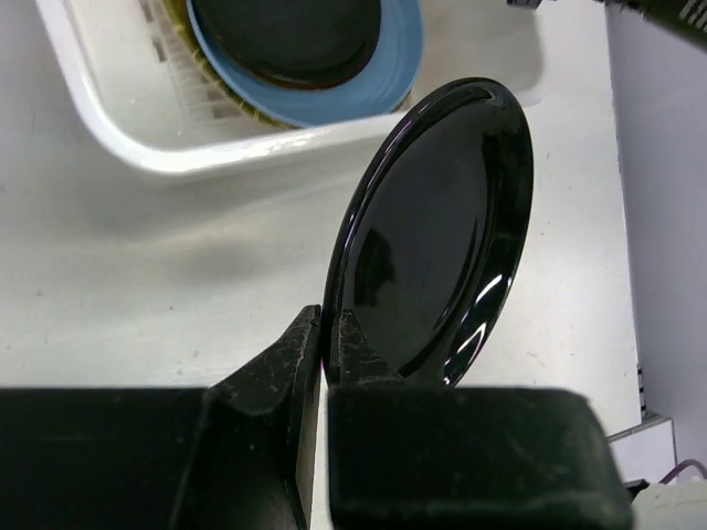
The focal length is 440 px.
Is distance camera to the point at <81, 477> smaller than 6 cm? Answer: Yes
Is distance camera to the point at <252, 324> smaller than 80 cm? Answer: Yes
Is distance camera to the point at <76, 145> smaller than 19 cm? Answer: No
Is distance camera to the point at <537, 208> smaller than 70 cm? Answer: Yes
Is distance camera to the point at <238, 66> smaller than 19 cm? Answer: No
